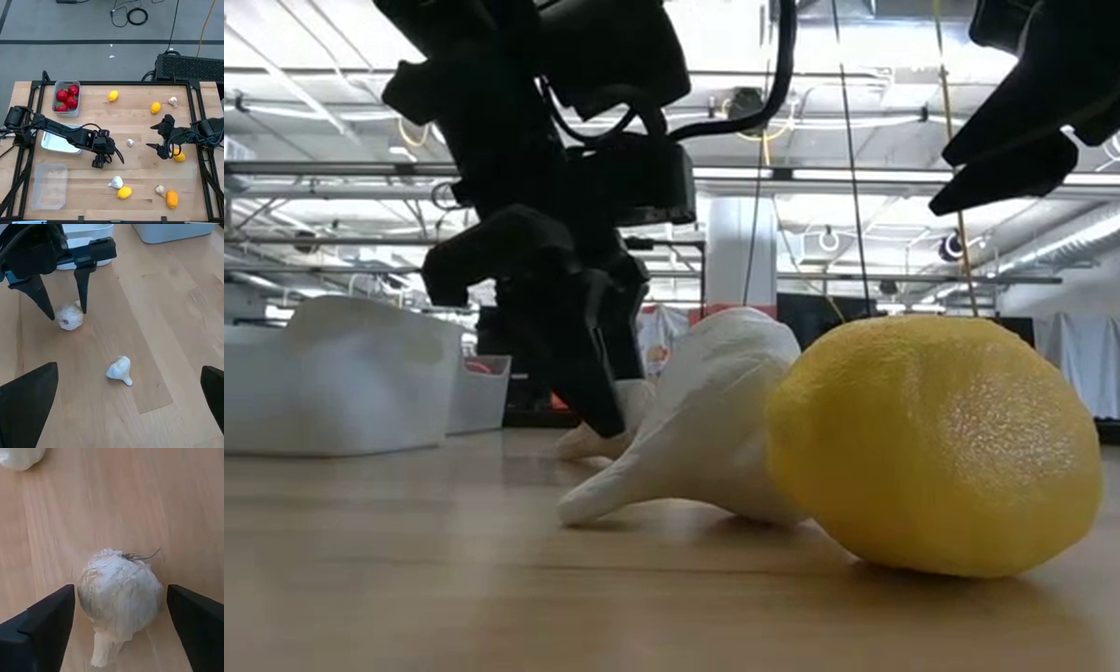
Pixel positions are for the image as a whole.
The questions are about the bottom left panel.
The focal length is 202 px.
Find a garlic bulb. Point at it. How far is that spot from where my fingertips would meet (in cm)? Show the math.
Where the fingertips would meet: at (122, 597), depth ≈ 11.0 cm
Garlic bulb: at (119, 592), depth ≈ 8.9 cm
Forward = object depth - fingertip depth = 8.9 - 11.0 = -2.1 cm
Right of the fingertips ≈ -0.3 cm
Down from the fingertips ≈ -0.6 cm
Total distance = √(forward² + right² + down²) = √((-2.1)² + (-0.3)² + (-0.6)²) = 2.2 cm
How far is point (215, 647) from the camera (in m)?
0.07
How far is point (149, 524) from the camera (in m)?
0.13
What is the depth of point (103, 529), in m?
0.13
